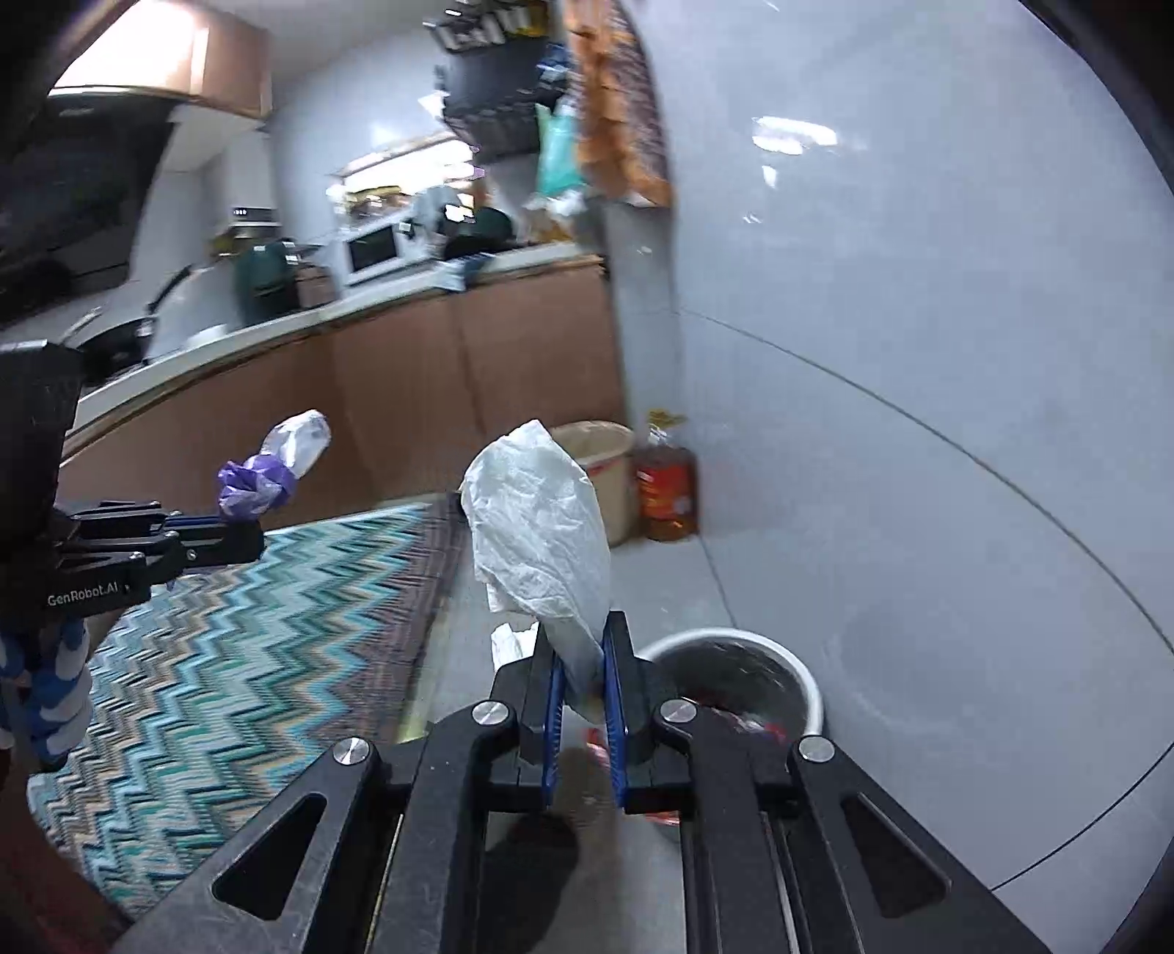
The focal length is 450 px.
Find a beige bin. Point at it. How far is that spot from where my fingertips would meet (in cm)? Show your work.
Where the fingertips would meet: at (584, 634), depth ≈ 12.9 cm
Beige bin: at (580, 442), depth ≈ 128.5 cm
Ahead = object depth − fingertip depth = 128.5 − 12.9 = 115.6 cm
Right of the fingertips ≈ 0.0 cm
Down from the fingertips ≈ -23.2 cm
Distance = √(ahead² + right² + down²) = √(115.6² + 0.0² + (-23.2)²) = 117.9 cm
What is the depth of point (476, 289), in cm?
117.6
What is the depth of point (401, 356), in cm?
127.2
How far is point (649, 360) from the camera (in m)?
1.131
